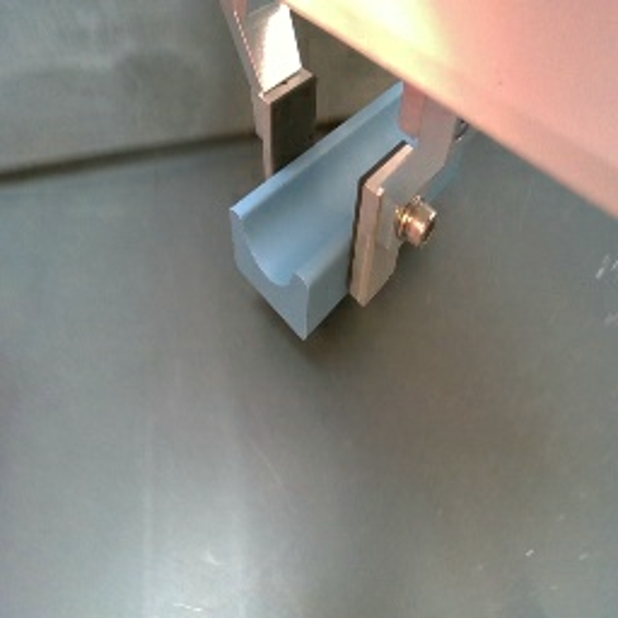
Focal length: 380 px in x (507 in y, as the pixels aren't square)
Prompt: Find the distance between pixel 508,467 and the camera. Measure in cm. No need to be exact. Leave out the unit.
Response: 13

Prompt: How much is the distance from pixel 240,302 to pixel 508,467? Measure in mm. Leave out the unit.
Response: 112

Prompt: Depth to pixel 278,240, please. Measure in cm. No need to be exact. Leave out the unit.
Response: 13

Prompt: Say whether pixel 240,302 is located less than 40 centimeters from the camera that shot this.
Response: Yes

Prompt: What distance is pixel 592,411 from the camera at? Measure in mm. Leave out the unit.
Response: 138

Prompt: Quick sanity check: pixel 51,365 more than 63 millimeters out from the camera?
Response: Yes

